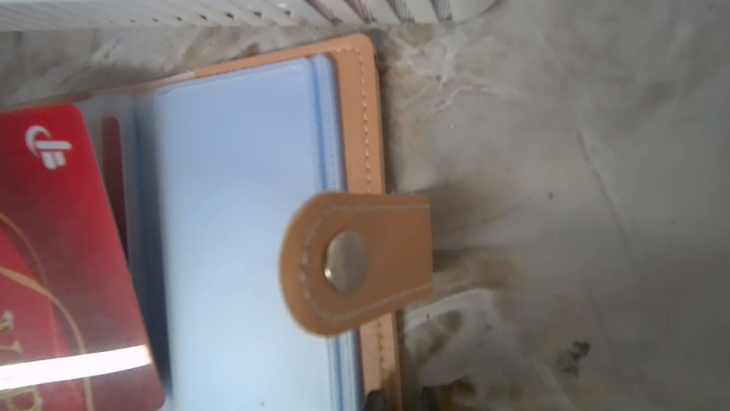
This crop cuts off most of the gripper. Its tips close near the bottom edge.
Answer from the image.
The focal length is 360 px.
How far are the pincers' tips from the red credit card seen at 19,274?
A: 29 mm B: 71 mm C: 111 mm D: 45 mm
C
